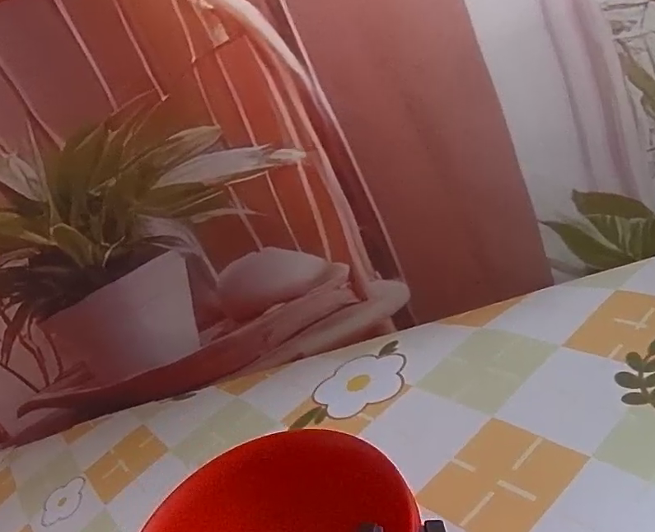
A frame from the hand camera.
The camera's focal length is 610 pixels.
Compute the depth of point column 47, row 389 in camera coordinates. 52.7 cm
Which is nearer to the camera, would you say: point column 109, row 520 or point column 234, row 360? Point column 109, row 520
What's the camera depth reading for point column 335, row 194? 45.6 cm
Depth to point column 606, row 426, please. 24.0 cm
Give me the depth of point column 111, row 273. 47.0 cm
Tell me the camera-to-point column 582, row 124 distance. 42.1 cm
